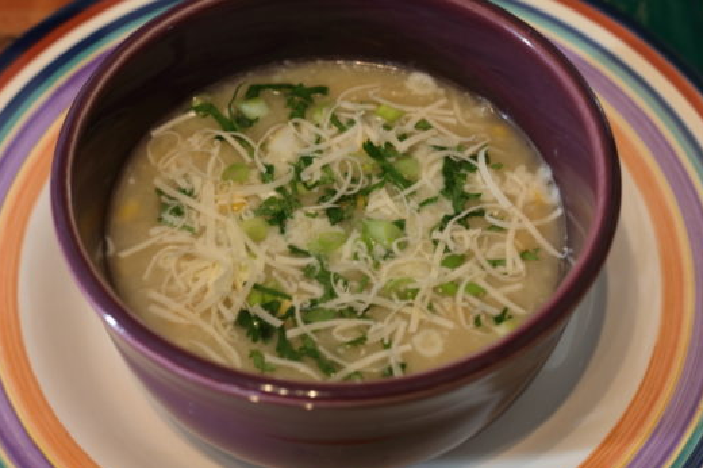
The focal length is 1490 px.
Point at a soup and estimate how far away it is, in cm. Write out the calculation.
Position in the image: (334, 223)
Opposite edges: (107, 231), (561, 219)
Span in the image = sqrt((561 - 107)**2 + (231 - 219)**2) = 454 px
Real span ~ 11.6 cm
Depth = focal length * real span / span in the image = 1490 * 11.6 / 454 = 38.1 cm
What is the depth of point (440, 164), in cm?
39.3
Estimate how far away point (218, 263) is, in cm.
36.7
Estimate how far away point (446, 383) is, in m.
0.307
